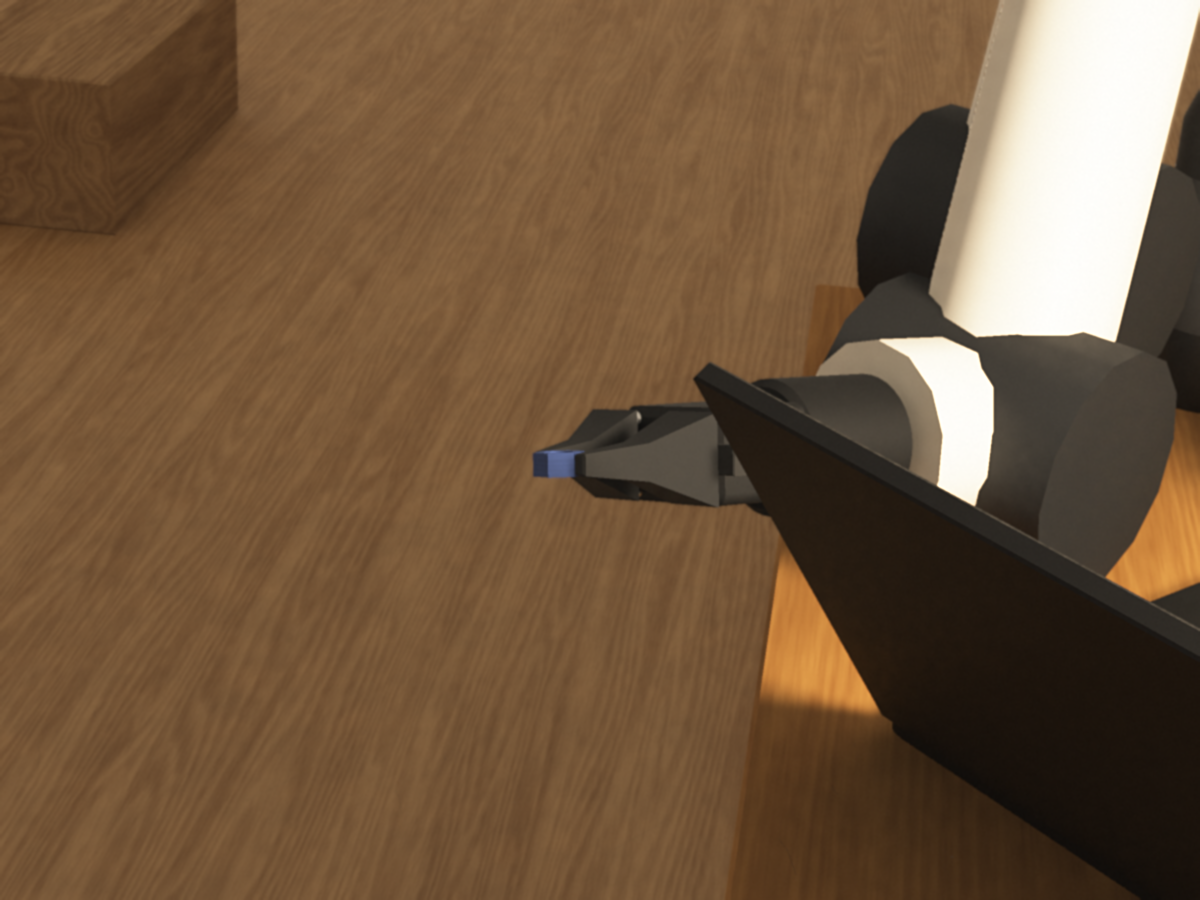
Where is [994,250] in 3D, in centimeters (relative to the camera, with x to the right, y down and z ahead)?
(15.8, -8.0, 90.3)

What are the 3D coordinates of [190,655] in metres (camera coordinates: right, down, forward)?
(-0.430, 0.216, 2.367)

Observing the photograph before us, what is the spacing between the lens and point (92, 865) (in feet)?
6.673

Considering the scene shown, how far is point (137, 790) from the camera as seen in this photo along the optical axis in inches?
84.35

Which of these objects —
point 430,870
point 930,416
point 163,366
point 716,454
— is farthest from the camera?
point 163,366

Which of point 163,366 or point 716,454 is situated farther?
point 163,366

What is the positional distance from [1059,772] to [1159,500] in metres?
0.328

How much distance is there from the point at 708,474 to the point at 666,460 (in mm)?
16

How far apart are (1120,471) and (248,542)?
1.802 metres

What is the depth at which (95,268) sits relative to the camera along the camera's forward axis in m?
3.336

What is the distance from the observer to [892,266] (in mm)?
990

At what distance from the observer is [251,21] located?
4597 mm

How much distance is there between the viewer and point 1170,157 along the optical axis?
4.089 metres

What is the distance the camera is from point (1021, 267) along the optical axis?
89.8cm

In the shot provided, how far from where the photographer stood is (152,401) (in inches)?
115.30

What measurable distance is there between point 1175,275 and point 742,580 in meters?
1.603

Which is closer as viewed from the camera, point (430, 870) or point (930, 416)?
point (930, 416)

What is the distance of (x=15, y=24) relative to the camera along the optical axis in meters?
3.611

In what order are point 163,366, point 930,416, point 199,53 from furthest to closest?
point 199,53 → point 163,366 → point 930,416

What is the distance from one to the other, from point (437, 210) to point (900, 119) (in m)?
1.032

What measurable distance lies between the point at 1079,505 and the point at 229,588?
5.657 ft

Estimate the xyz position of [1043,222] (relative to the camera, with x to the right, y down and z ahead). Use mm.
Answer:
(177, -91, 898)

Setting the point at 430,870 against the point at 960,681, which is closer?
the point at 960,681
